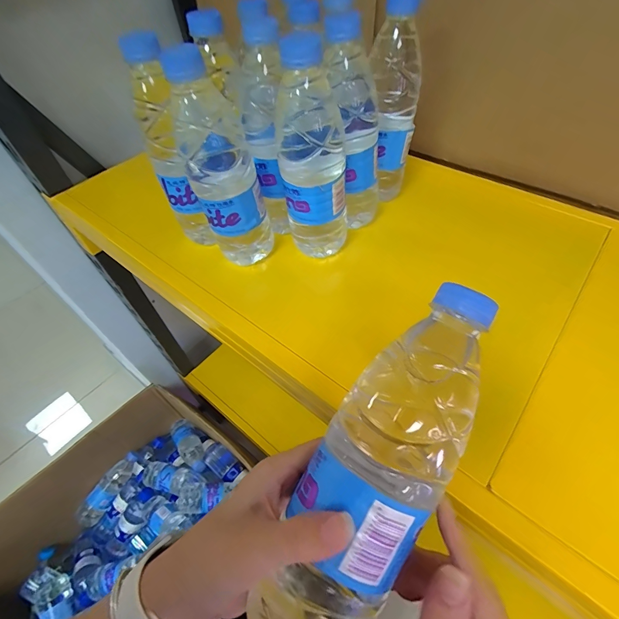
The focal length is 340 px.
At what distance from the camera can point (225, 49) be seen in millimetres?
348

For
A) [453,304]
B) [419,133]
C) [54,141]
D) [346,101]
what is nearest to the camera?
[453,304]

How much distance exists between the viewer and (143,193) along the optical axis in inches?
28.50

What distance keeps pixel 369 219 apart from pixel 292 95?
19.6cm

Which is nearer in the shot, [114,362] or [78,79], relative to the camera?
[78,79]

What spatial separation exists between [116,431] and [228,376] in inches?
12.52

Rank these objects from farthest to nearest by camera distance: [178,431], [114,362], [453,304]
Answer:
1. [114,362]
2. [178,431]
3. [453,304]

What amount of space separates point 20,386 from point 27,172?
4.527 ft

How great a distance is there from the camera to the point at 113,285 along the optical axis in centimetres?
69.8

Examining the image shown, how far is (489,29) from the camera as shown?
1.361 feet

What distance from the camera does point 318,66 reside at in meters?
0.28

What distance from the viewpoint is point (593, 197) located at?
43.6 centimetres

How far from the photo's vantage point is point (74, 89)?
60.4cm

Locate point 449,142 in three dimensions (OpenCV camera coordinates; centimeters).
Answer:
(20.5, -24.4, 50.3)

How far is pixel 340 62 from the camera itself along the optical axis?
0.31 m

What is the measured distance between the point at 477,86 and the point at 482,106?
0.03 meters

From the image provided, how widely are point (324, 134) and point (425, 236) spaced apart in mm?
191

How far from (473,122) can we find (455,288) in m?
0.41

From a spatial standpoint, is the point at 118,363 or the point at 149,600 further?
the point at 118,363

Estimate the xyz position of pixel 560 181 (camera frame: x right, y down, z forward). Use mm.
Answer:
(332, -170, 455)

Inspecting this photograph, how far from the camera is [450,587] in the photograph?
0.15 m

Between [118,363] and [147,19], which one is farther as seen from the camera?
[118,363]

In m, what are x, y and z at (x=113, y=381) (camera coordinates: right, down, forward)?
(-0.815, 0.300, 1.427)
